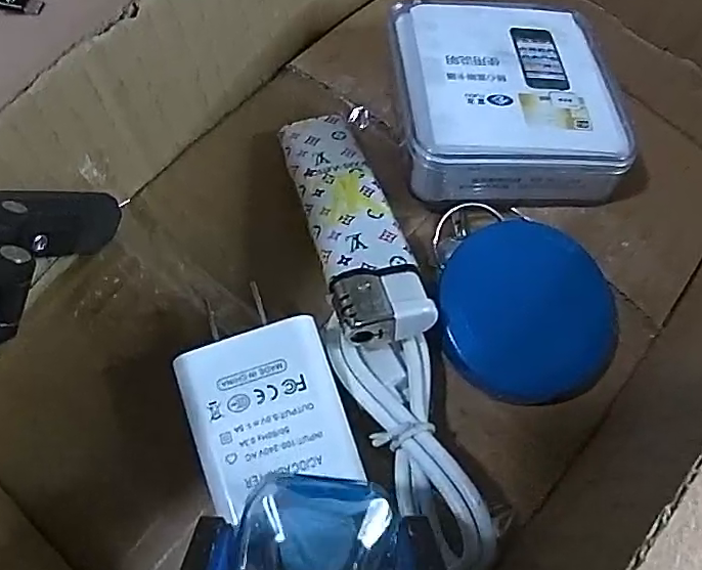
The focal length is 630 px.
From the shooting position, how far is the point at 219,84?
201mm

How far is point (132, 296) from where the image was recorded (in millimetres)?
183

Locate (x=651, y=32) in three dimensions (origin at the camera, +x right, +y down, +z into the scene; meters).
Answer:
(0.108, -0.094, 0.197)

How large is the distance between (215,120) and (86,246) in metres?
0.065

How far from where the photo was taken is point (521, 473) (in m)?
0.160

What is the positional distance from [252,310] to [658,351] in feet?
0.387

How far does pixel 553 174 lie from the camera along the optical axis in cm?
17.6

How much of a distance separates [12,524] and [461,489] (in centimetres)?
11.9

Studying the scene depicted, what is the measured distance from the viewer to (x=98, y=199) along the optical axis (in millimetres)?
180

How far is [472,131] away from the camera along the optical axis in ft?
0.567

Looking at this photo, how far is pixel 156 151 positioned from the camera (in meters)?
0.196

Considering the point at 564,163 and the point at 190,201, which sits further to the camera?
the point at 190,201

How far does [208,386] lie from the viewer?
141mm

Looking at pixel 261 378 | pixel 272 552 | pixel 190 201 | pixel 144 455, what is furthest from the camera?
pixel 190 201

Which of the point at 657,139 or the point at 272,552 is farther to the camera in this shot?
the point at 657,139

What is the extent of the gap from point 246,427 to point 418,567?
5.7 centimetres

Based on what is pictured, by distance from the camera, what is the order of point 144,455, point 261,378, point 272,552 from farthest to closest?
1. point 144,455
2. point 261,378
3. point 272,552

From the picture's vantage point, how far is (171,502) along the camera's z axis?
15.6 centimetres

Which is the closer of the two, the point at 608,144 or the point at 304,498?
the point at 304,498

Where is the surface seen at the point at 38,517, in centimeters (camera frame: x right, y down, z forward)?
(-8.9, 6.4, 15.5)

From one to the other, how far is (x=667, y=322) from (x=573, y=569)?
95 mm

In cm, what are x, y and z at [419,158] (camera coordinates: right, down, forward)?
(1.9, -3.6, 17.4)

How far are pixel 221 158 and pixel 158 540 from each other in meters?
0.123
